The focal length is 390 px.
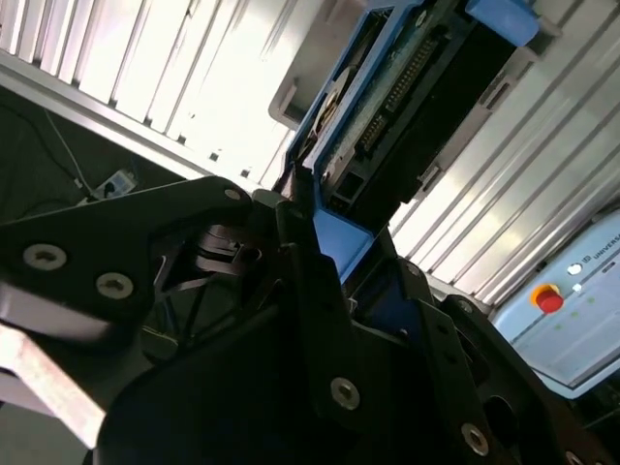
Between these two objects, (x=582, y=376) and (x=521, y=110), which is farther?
(x=582, y=376)

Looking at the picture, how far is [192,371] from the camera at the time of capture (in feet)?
0.21

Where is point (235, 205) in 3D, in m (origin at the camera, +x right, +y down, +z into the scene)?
(-0.020, -0.007, 0.104)

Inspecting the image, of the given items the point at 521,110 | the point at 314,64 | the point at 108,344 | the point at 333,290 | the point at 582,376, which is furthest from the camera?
the point at 582,376

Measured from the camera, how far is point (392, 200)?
11.8cm

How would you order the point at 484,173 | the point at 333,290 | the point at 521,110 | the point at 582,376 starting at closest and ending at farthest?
1. the point at 333,290
2. the point at 521,110
3. the point at 484,173
4. the point at 582,376

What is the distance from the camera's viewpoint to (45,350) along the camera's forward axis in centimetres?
6.0

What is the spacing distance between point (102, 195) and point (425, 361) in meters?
1.45

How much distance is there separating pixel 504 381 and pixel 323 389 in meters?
0.06

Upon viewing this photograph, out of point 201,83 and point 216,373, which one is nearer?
point 216,373

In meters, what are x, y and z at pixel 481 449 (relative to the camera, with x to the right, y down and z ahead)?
(0.030, 0.038, 0.066)

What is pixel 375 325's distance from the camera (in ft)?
0.39

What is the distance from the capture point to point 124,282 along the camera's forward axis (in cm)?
6.7

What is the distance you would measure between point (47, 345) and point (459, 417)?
0.237 feet

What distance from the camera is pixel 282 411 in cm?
6.5

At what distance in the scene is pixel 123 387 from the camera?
0.06 meters

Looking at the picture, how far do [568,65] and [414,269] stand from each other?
0.41m

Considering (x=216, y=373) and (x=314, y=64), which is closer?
(x=216, y=373)

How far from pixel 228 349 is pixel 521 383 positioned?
0.246 ft

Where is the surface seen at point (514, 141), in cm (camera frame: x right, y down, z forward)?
(23.7, -10.2, 43.7)

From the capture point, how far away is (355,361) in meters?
0.07

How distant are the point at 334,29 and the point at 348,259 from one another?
325 millimetres

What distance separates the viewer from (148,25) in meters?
0.38
